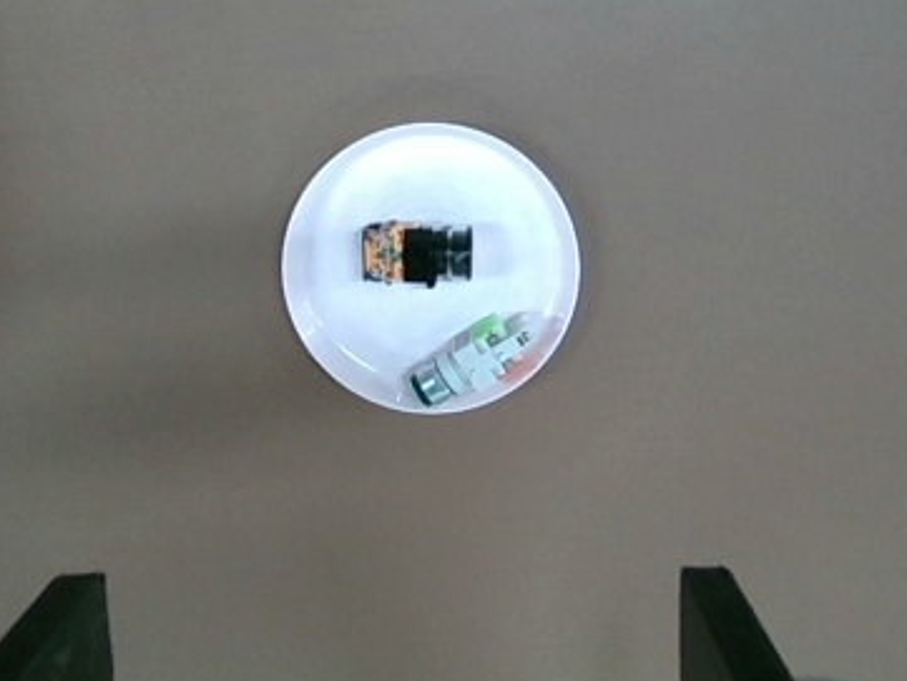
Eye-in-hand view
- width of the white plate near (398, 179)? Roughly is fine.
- Around 18 cm
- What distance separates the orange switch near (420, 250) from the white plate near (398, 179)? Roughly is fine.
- Around 5 cm
